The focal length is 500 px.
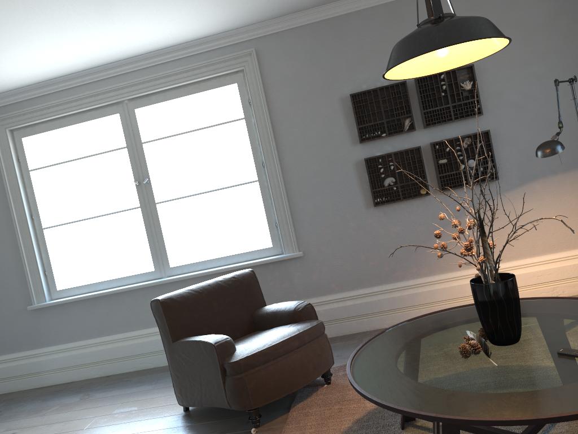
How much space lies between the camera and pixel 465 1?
404cm

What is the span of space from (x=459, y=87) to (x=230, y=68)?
1915 millimetres

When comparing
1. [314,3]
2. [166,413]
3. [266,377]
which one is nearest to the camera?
[266,377]

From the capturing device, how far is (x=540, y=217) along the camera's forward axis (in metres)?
4.06

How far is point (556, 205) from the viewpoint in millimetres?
4041

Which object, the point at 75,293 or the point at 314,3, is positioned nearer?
the point at 314,3

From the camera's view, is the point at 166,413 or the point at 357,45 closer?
the point at 166,413

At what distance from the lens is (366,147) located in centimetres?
422

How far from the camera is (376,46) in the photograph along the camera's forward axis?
415 cm

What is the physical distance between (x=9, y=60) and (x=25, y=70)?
0.28 metres

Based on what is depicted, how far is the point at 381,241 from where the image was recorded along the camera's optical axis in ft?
14.0

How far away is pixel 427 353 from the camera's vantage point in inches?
83.8

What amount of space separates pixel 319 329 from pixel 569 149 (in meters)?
2.54

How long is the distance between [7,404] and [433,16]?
15.1ft

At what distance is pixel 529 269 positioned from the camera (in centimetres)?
407

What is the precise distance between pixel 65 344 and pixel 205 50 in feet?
9.86

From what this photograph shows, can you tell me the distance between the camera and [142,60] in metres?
4.40

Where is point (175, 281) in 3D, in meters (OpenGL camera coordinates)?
(-1.01, -0.60, -4.46)

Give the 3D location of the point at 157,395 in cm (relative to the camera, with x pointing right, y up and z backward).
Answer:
(-99, -138, -379)

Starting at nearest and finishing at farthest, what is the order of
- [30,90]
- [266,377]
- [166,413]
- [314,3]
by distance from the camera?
[266,377], [166,413], [314,3], [30,90]

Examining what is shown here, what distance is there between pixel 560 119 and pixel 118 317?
391 cm

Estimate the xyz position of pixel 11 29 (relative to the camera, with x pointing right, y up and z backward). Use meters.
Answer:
(-1.84, 1.22, -3.32)

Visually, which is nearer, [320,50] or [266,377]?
[266,377]
